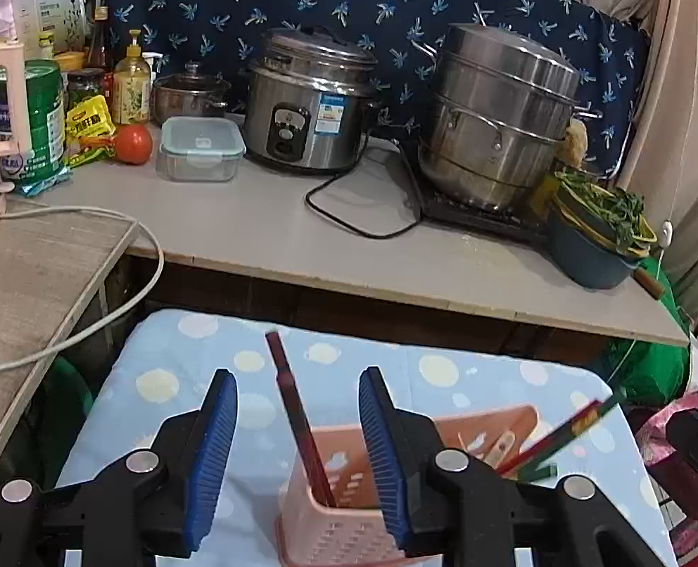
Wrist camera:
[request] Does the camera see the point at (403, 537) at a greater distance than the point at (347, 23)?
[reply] no
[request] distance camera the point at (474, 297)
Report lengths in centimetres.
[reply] about 63.1 centimetres
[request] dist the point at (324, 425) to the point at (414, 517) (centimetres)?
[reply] about 38.1 centimetres
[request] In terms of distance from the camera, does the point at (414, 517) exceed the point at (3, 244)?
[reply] no
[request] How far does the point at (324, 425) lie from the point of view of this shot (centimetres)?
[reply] about 43.4 centimetres
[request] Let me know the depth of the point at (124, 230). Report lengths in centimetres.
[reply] about 51.0 centimetres
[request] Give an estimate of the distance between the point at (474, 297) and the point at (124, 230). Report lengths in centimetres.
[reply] about 50.5 centimetres
